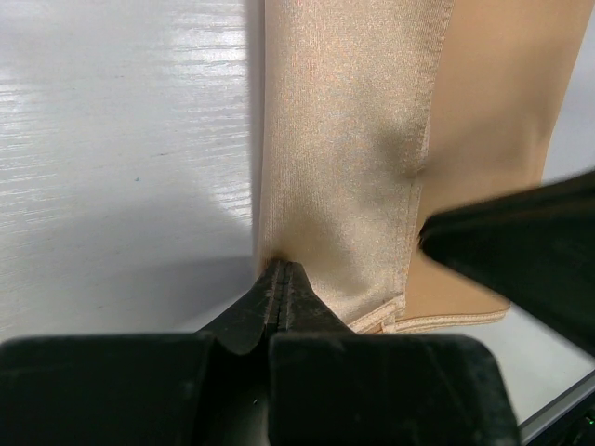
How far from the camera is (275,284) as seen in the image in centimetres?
11.3

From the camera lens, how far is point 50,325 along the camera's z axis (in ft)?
0.385

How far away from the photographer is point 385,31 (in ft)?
0.449

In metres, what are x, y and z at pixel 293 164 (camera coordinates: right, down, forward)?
(-0.003, -0.024, 0.136)

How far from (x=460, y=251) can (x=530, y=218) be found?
0.071ft

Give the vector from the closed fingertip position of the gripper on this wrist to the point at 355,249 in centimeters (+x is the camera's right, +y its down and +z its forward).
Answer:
(3.1, -0.7, 1.4)

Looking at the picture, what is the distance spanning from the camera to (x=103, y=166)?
0.110 m

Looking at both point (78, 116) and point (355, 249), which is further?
point (355, 249)

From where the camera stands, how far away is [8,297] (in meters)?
0.109

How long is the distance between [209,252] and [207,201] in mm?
20

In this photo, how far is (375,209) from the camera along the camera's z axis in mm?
162

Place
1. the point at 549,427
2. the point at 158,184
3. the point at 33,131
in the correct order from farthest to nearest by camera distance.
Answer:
the point at 549,427, the point at 158,184, the point at 33,131

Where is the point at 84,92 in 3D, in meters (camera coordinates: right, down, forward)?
(-0.061, -0.038, 0.101)

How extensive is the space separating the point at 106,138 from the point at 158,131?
0.015 m

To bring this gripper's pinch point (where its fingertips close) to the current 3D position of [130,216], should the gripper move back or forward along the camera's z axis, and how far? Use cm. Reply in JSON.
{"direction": "back", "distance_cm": 3.1}

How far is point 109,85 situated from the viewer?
10.3 centimetres

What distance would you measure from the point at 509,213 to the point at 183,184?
10.2cm

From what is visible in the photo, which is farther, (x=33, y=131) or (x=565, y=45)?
(x=565, y=45)

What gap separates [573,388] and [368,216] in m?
0.420

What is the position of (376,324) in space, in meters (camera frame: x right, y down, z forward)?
(0.040, 0.050, 0.187)

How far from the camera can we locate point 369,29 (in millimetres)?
133

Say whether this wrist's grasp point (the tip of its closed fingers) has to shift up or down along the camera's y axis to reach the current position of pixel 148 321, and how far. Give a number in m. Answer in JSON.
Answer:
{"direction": "down", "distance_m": 0.018}

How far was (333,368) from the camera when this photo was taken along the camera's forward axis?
0.032 m

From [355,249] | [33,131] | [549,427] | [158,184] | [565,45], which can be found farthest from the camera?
[549,427]

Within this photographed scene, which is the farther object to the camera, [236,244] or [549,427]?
[549,427]

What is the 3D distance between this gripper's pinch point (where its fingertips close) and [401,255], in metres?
0.063
